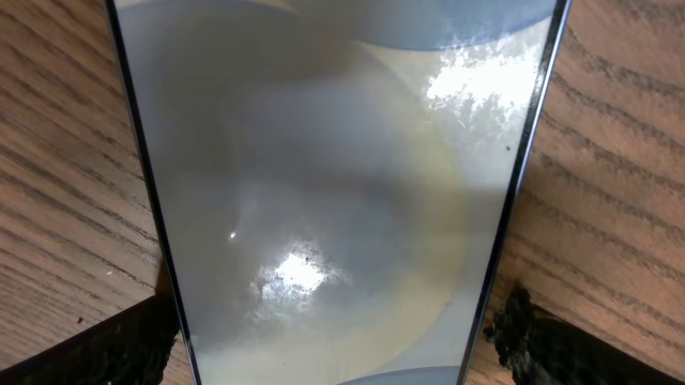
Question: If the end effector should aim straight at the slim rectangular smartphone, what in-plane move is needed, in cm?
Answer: Left by 0.1 centimetres, then up by 5.5 centimetres

